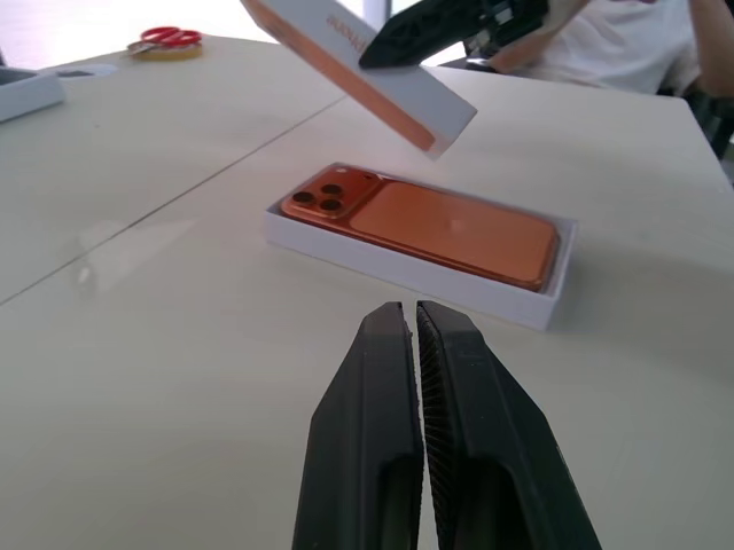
<question>The surface at (416,70) from the white shirt @ (619,45), distance? Roughly is fine.</question>
<answer>36 inches.</answer>
<question>What's the distance from my viewpoint to the raised lid @ (377,81)? Roughly is fine.</question>
<answer>11 inches.</answer>
<question>Estimate the camera's range to the surface at (367,95). Roughly is fine.</question>
<answer>12 inches.</answer>
<question>Measure how far the raised lid @ (377,81) and the boxed phone @ (436,228) are from each other. Roughly is fine.</question>
<answer>4 inches.</answer>
